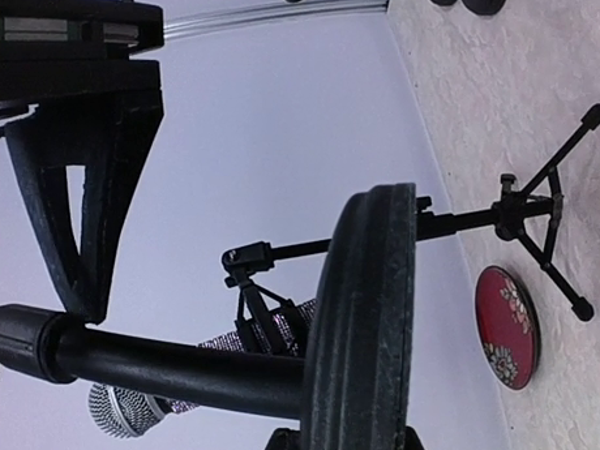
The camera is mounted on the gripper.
Is point [415, 405] less than 40 centimetres from the camera? Write 1 for yes and 0 for no.
0
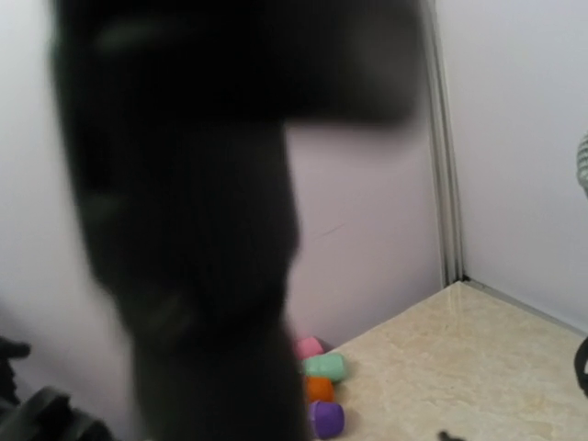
Is point [94, 421] less than 40 centimetres from the camera? Write 1 for yes and 0 for no.
1
